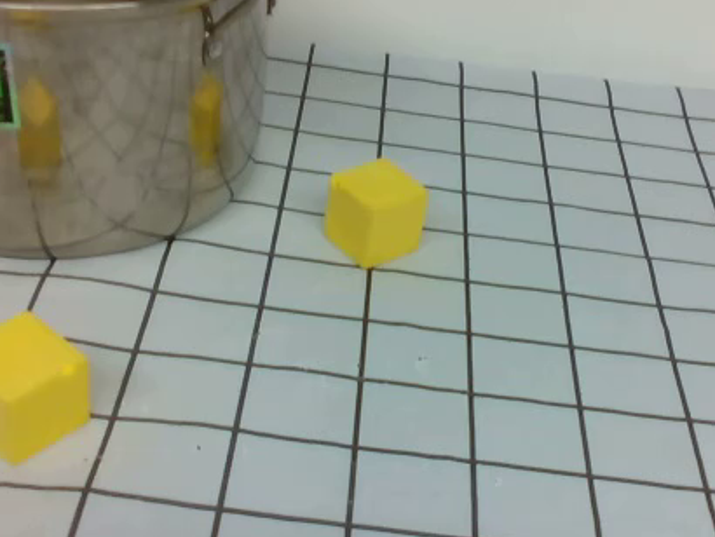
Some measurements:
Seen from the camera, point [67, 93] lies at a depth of 0.443 m.
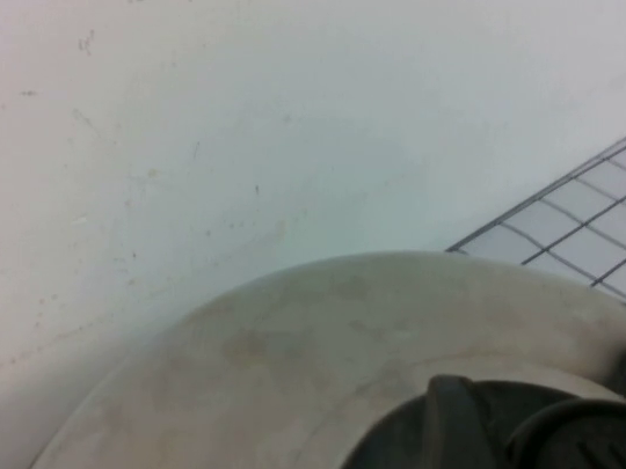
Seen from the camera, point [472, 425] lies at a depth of 0.093 m.
